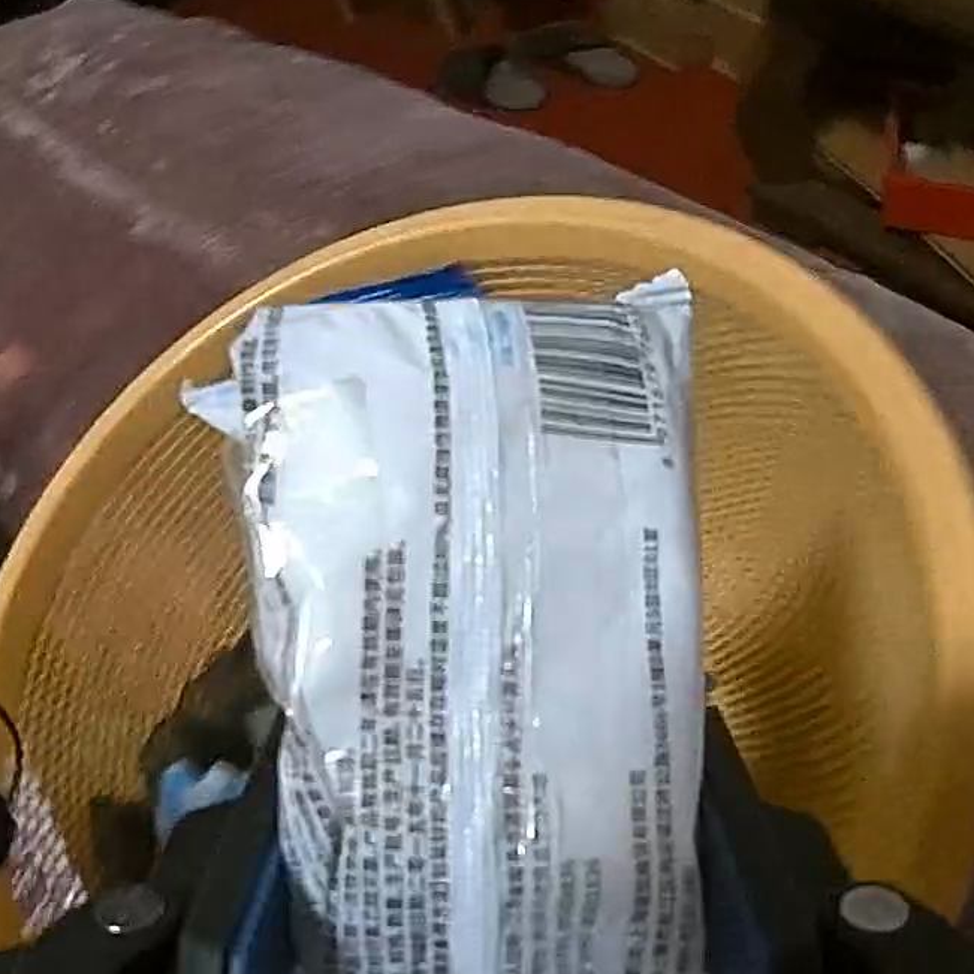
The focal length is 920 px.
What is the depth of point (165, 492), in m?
0.29
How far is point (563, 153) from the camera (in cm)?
48.4
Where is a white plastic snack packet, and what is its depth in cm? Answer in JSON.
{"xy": [467, 484], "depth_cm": 9.3}
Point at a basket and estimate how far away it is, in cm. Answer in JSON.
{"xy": [850, 564], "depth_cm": 20.4}
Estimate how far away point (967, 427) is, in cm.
31.1
